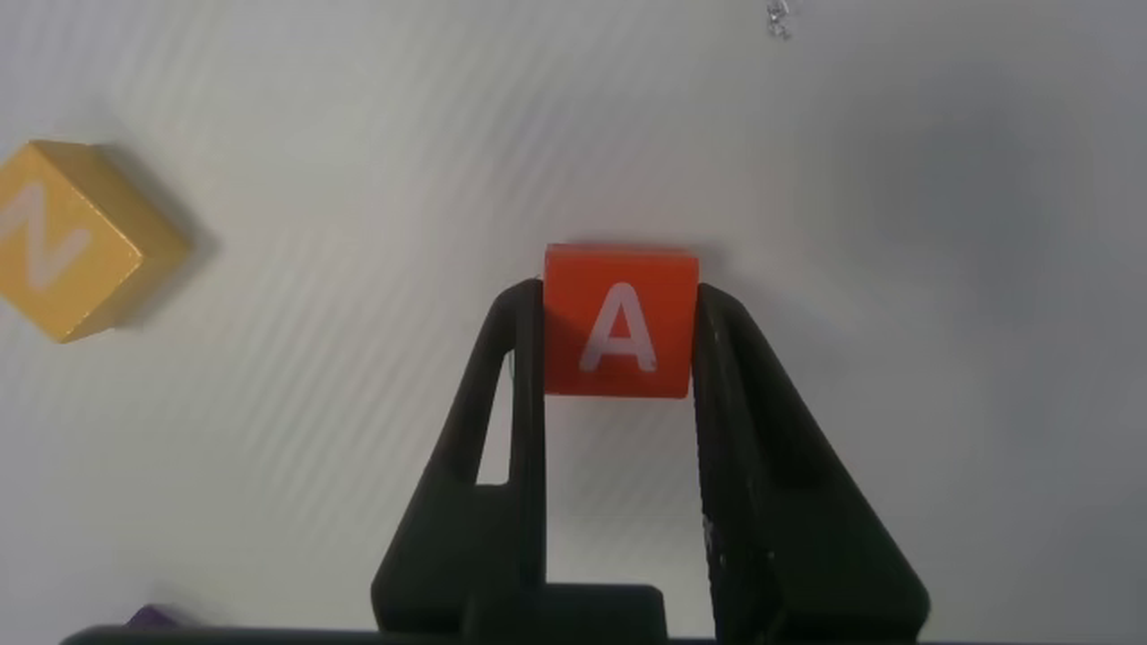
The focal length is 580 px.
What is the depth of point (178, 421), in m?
0.136
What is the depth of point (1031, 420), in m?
0.142
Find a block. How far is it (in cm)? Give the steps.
Location: (617, 323)
Edge pixels: (616, 397), (622, 246)
Apparent span = √((622 - 616)² + (397 - 246)²) = 151 px
Physical span ≈ 3.0 cm
Depth = focal length · physical span / apparent span = 580 · 3.0 / 151 = 11.5 cm
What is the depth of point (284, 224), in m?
0.126
